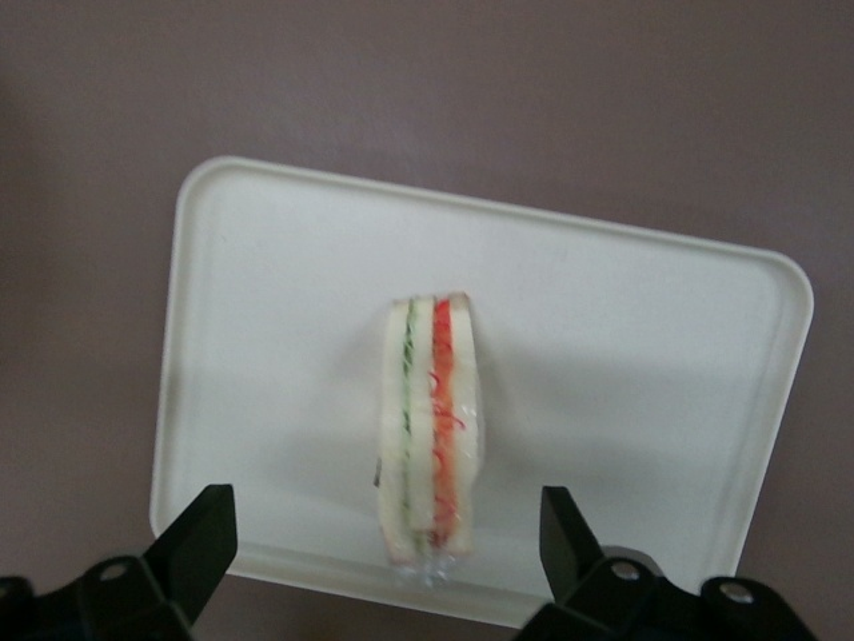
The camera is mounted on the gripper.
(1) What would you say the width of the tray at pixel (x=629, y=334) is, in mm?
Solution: ~271 mm
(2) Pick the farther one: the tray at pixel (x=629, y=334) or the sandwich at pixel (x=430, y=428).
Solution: the tray
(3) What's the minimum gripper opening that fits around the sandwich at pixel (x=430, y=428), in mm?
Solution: ~54 mm
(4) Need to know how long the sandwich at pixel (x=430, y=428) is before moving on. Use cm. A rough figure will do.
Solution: ~15 cm
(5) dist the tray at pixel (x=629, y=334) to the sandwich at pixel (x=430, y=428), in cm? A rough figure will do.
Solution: ~14 cm
